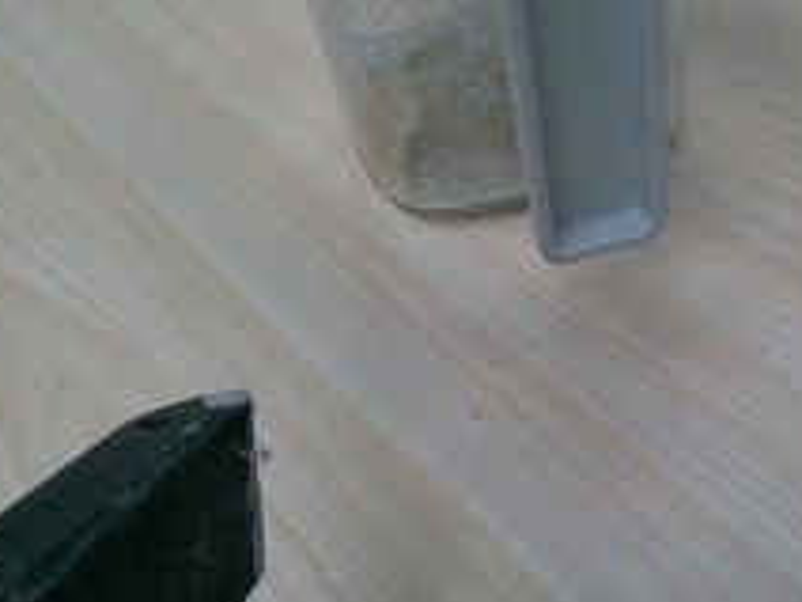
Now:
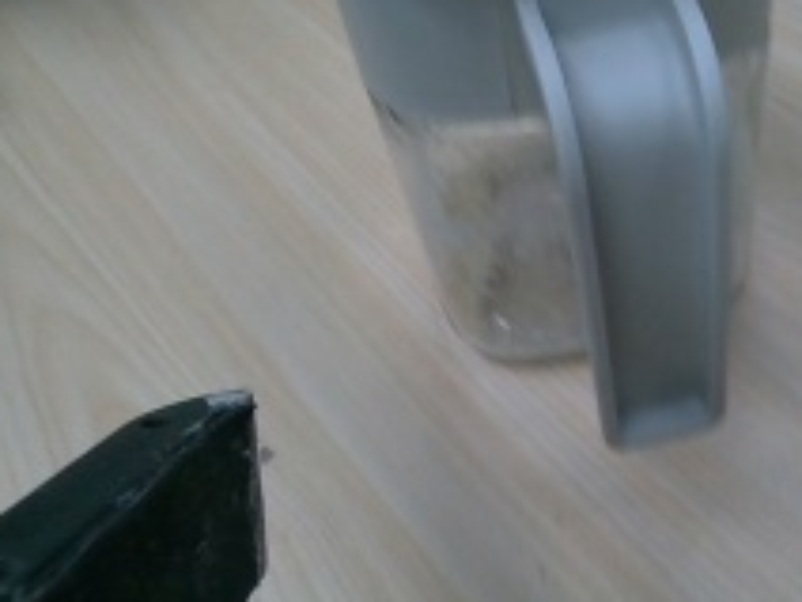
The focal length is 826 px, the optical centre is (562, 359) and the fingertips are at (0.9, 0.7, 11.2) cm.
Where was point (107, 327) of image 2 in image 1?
out of view
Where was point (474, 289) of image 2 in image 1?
[397, 146]
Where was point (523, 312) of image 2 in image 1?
[451, 173]
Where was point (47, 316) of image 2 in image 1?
out of view
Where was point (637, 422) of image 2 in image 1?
[575, 235]
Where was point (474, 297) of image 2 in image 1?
[398, 153]
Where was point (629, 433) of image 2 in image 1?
[567, 248]
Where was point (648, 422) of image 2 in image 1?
[587, 235]
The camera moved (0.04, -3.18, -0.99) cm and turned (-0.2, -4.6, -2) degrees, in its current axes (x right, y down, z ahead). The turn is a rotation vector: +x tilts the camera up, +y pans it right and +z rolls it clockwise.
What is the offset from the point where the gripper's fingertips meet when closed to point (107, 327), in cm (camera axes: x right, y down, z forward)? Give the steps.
Match in image 1: out of view, so can't triangulate
Estimated depth ≈ 20.7 cm
Right of the camera = (x - centre x) * depth / focal length = (107 - 562) * 20.7 / 826 = -11.4 cm
Down from the camera = (y - centre y) * depth / focal length = (327 - 359) * 20.7 / 826 = -0.8 cm
From the fingertips = (right, down, depth) - fingertips = (-11.4, -0.8, 20.7) - (0.9, 0.7, 11.2) = (-12.3, -1.5, 9.5) cm
Between the fingers? no
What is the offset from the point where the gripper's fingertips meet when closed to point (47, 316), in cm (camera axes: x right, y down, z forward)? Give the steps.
Match in image 1: out of view, so can't triangulate
Estimated depth ≈ 21.2 cm
Right of the camera ≈ -13.4 cm
Down from the camera ≈ -1.1 cm
From the fingertips = (right, down, depth) - fingertips = (-13.4, -1.1, 21.2) - (0.9, 0.7, 11.2) = (-14.3, -1.8, 10.0) cm
Between the fingers? no
